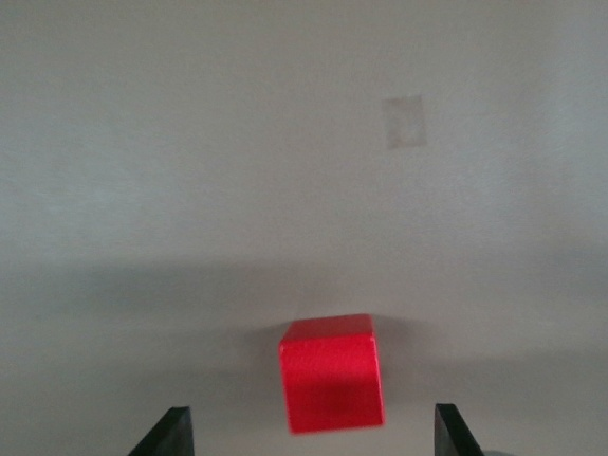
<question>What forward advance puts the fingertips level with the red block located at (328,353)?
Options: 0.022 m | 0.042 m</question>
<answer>0.042 m</answer>
